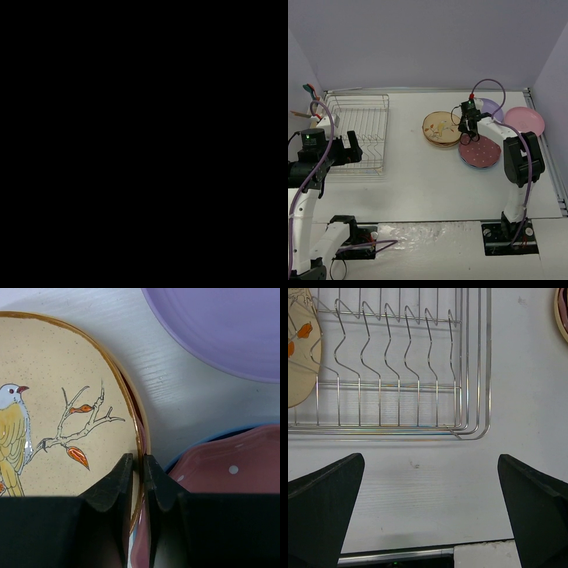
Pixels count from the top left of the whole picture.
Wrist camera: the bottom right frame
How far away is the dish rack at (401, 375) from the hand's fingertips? 0.261 m, roughly.
